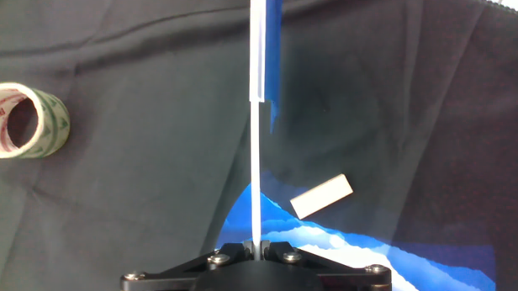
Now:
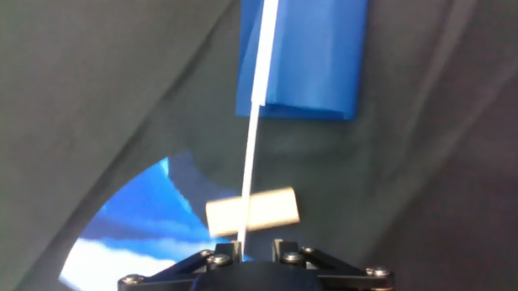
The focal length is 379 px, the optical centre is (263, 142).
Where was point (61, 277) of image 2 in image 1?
hidden
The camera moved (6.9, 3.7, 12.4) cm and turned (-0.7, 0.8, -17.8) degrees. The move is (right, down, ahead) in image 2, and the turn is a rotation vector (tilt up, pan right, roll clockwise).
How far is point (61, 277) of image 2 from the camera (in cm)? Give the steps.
In image 1: hidden, so can't triangulate
Depth: about 35.0 cm
